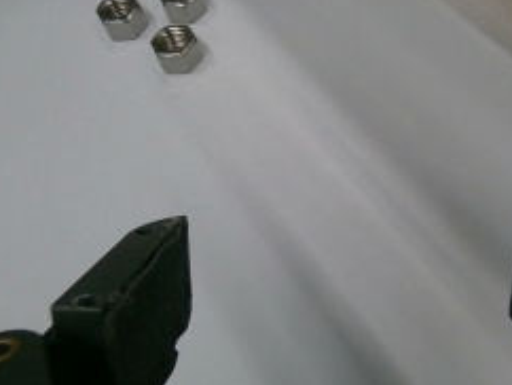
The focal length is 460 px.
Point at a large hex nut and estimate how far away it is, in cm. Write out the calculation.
Location: (176, 45)
Edges: (167, 26), (189, 70)
Apparent size = sqrt((189 - 167)^2 + (70 - 26)^2) = 49 px
Real size: about 2.5 cm
Distance = focal length * real size / apparent size = 460 * 2.5 / 49 = 23.5 cm
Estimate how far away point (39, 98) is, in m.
0.227
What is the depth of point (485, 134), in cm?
20.1
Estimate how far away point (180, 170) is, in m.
0.204
